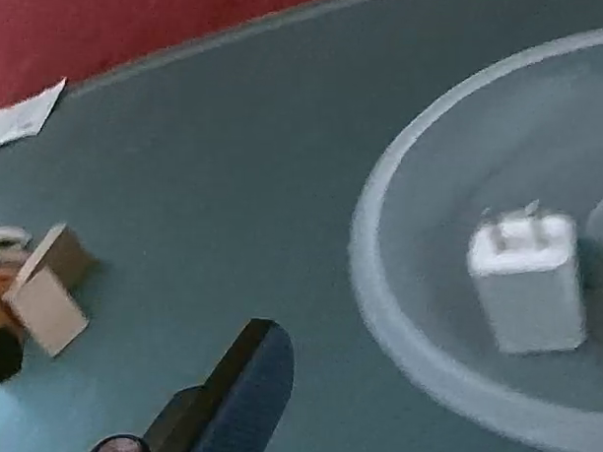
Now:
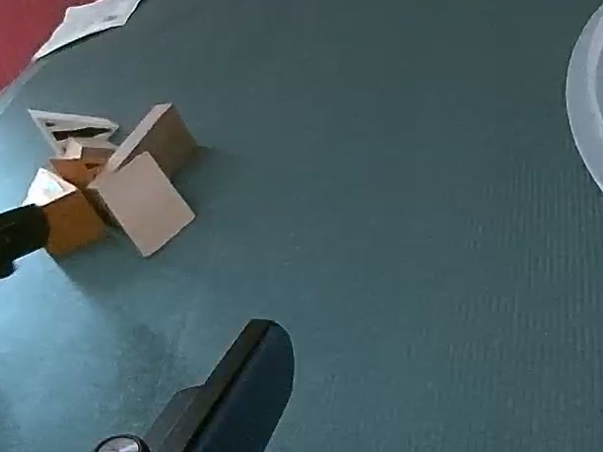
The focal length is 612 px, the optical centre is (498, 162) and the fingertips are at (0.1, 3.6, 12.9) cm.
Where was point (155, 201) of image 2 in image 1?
[56, 310]
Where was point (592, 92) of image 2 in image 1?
[372, 225]
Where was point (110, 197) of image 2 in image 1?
[20, 306]
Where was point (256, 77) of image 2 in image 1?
[141, 195]
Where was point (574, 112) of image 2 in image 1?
[354, 246]
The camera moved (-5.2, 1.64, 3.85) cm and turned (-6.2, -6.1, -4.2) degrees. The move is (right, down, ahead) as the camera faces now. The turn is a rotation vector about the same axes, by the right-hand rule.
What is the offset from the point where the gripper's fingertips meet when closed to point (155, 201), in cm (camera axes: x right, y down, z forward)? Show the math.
Match in image 1: (56, 310)
Lens distortion: too large to triangulate
Depth ≈ 23.1 cm
Right of the camera ≈ -14.7 cm
Down from the camera ≈ 1.6 cm
Offset = (right, down, depth) - fingertips = (-14.7, 1.6, 23.1) - (0.1, 3.6, 12.9) = (-14.8, -2.0, 10.2) cm
Between the fingers? no
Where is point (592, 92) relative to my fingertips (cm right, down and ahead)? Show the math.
Match in image 1: (372, 225)
Lens distortion: small
Without the rotation = (372, 225) rotated by (6.2, 6.1, 4.2) degrees = (437, 151)
Parallax in x = 437 - 592 = -155 px
Pixels from centre = 437 - 498 = -61 px
Depth = (focal length · move right - pixels from centre · move ahead) / parallax = (612 · (-5.2) - (-61) · 3.85) / (-155) = (-3182.4 - (-234.85)) / (-155) = -2947.55 / (-155) = 19.0 cm
Right of the camera = (x - centre x) · depth / focal length = (592 - 498) · 19.0 / 612 = 2.9 cm
Down from the camera = (y - centre y) · depth / focal length = (92 - 162) · 19.0 / 612 = -2.2 cm
Offset = (right, down, depth) - fingertips = (2.9, -2.2, 19.0) - (0.1, 3.6, 12.9) = (2.8, -5.8, 6.1) cm
Between the fingers? no
